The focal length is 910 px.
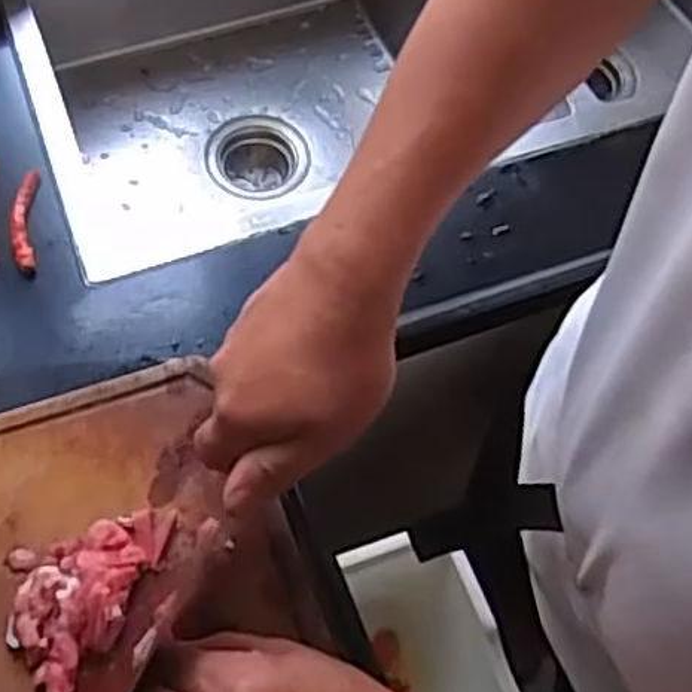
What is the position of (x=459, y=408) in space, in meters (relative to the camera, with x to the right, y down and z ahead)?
(0.107, 0.057, 0.957)

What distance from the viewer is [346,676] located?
1.574 ft

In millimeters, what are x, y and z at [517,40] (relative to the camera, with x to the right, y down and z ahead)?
(76, -136, 407)

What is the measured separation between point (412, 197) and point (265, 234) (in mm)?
259

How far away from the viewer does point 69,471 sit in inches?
21.87

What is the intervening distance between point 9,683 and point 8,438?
5.38 inches

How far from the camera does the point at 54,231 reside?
64.9cm

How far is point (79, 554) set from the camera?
534 mm

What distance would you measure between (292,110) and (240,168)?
3.37 inches

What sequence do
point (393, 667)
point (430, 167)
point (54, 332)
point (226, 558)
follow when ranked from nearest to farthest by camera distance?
point (430, 167)
point (226, 558)
point (54, 332)
point (393, 667)

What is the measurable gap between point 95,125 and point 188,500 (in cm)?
52.3

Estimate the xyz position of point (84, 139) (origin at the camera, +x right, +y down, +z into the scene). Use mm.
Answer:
(-276, -217, 921)

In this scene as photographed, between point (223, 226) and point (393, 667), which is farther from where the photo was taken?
point (223, 226)

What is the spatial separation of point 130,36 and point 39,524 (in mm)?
606

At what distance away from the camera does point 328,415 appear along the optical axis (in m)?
0.443

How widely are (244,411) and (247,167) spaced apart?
0.585 meters

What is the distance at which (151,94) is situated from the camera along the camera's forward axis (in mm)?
956

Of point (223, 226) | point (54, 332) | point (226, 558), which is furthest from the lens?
point (223, 226)

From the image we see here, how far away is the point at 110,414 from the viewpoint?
57.5 centimetres

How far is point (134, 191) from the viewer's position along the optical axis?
2.968ft

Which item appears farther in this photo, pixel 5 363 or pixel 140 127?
pixel 140 127

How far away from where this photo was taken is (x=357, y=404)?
0.443 meters

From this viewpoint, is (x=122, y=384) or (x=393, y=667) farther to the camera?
(x=393, y=667)
